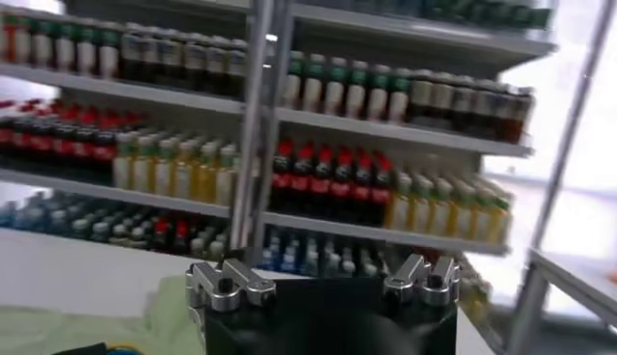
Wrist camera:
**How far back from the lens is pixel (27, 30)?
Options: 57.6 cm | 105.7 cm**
105.7 cm

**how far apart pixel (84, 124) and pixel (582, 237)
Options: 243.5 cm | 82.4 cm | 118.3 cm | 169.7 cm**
243.5 cm

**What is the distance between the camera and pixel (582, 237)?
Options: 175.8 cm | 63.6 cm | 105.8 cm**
175.8 cm

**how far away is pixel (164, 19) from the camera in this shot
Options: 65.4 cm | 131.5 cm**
131.5 cm

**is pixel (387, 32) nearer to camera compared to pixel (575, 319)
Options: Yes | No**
Yes

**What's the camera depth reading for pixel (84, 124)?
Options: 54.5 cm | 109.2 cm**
109.2 cm

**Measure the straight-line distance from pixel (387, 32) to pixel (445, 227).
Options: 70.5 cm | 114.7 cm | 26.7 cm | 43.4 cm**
70.5 cm

